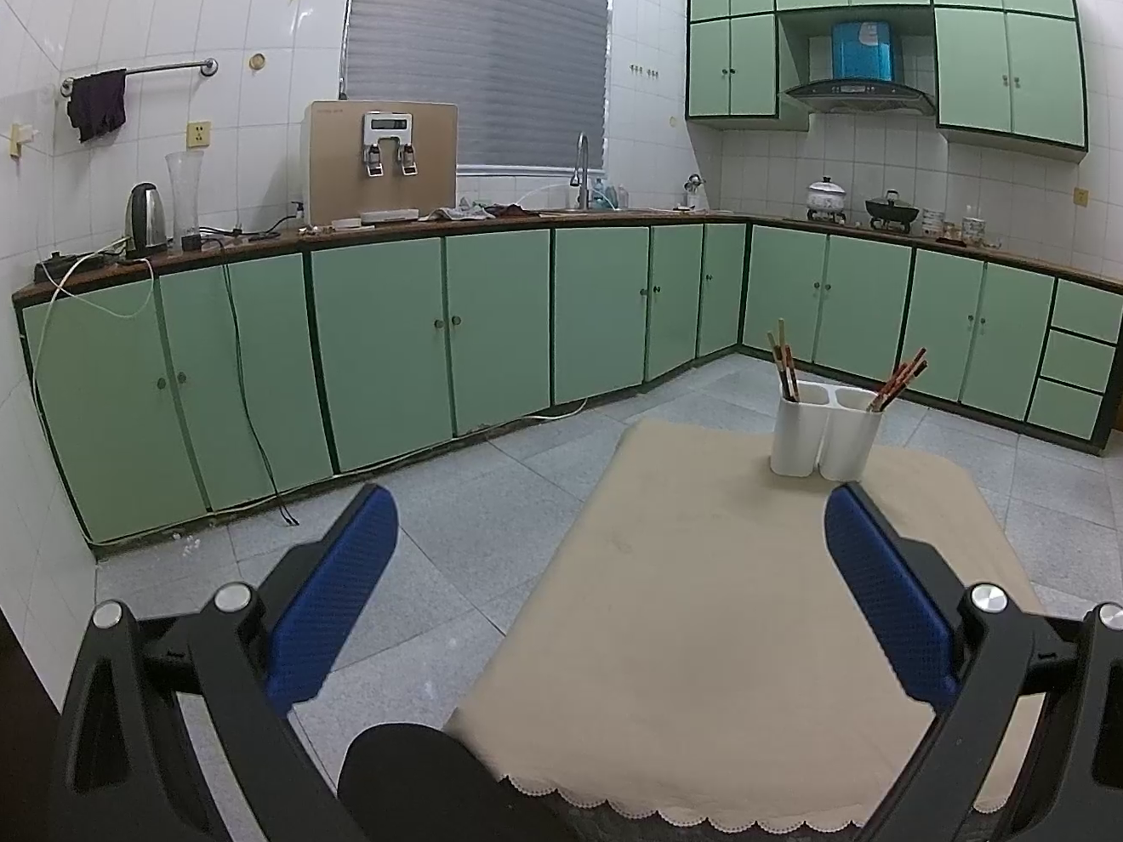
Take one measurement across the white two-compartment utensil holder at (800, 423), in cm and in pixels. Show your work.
True size: about 13.7 cm
Edges: (793, 476), (806, 381)
Size in the image = sqrt((806 - 793)^2 + (476 - 381)^2) = 96 px
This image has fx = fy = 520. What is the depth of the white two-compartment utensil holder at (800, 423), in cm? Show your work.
Depth = focal length * true size / size in the image = 520 * 13.7 / 96 = 74.2 cm
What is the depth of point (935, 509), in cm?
60.8
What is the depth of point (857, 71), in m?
2.31
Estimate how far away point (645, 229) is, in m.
2.15
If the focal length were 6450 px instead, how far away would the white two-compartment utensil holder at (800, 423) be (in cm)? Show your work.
Depth = focal length * true size / size in the image = 6450 * 13.7 / 96 = 920.5 cm
